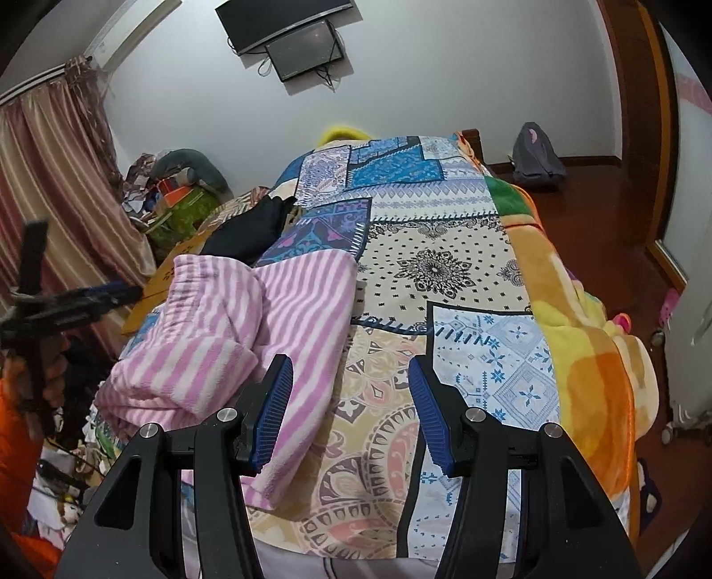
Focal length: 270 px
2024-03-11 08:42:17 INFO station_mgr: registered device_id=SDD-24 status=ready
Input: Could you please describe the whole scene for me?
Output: A bed with a colourful patchwork-print cover fills the middle of a room, with a pink and white cloth lying crumpled on it. Black gripper fingers with blue ribbed pads reach in from the bottom edge. Clutter is piled up on the left, and a dark reddish-brown floor leads to a doorway on the right.
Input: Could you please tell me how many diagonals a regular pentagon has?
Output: A regular pentagon has five diagonals.
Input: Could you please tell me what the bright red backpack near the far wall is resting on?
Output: The backpack is grey; it's on the floor.
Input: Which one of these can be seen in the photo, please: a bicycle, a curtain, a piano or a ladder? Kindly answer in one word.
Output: Curtain
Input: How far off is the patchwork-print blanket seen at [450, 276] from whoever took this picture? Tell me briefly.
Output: The depth is 33.5 cm.
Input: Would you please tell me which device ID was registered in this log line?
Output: The registered device ID is SDD-24.
